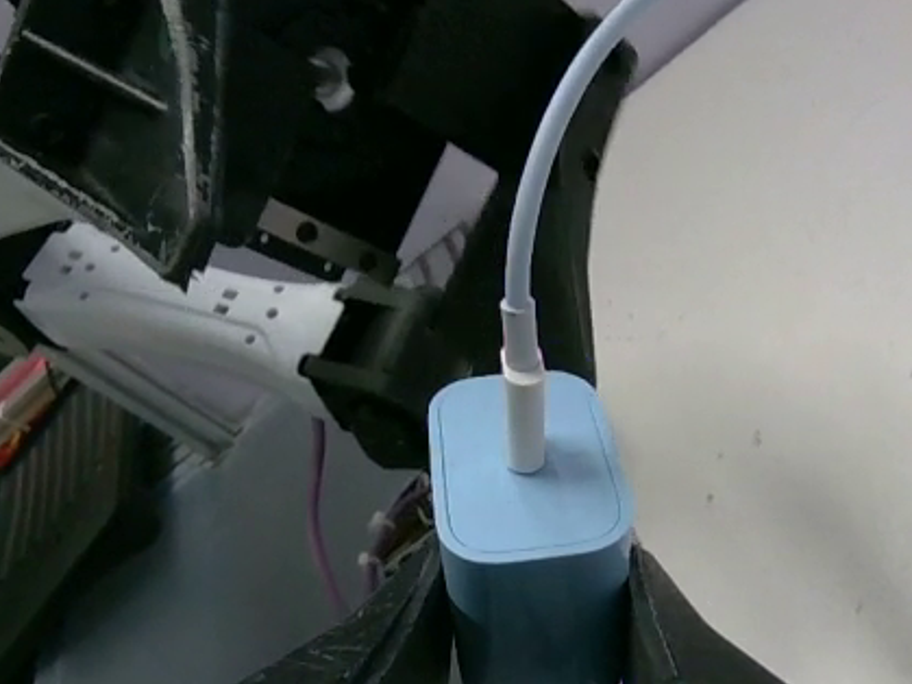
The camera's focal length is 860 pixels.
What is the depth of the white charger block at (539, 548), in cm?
11.8
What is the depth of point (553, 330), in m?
0.212
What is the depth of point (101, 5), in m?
0.171
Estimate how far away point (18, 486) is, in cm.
98.4
